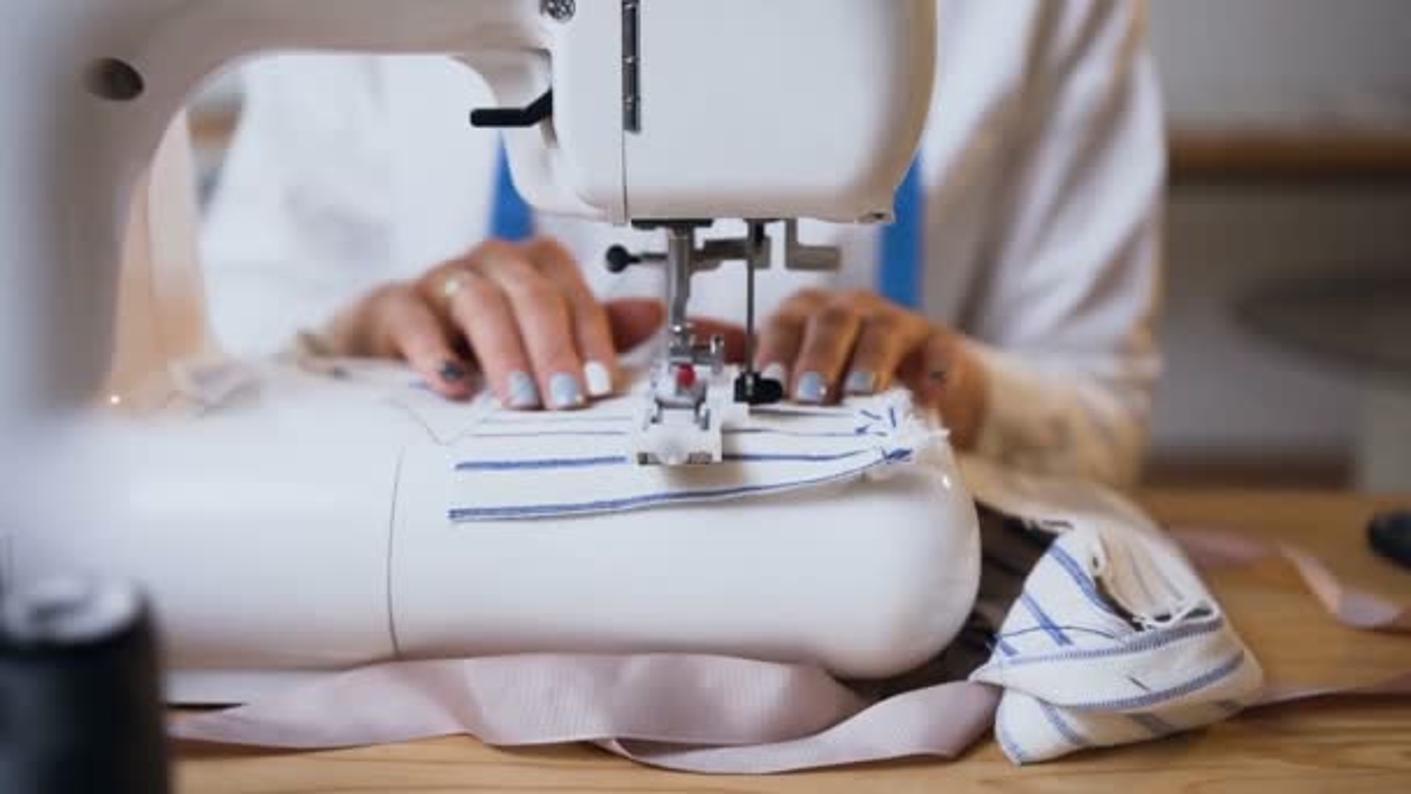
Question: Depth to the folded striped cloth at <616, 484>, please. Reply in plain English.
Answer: Relative to the camera, the folded striped cloth at <616, 484> sits at a depth of 54.1 centimeters.

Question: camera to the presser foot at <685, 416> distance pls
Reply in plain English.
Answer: The presser foot at <685, 416> has a depth from the camera of 56.0 centimeters.

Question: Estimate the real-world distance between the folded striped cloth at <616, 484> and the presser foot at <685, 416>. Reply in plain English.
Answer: A straight line from the folded striped cloth at <616, 484> to the presser foot at <685, 416> would be 3.1 centimeters long.

